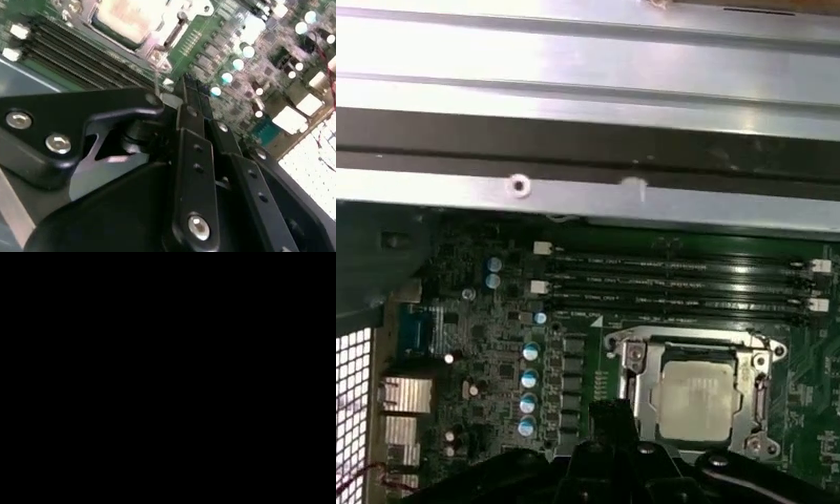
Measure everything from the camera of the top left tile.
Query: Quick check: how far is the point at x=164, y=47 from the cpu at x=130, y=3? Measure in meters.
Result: 0.041 meters.
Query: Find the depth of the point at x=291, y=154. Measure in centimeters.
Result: 22.1 centimeters.
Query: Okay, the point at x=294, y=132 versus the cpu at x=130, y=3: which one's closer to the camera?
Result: The cpu at x=130, y=3.
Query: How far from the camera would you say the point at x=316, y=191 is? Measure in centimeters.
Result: 18.6 centimeters.
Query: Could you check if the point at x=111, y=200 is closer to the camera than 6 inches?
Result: Yes.
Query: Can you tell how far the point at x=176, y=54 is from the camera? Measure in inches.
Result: 8.6 inches.
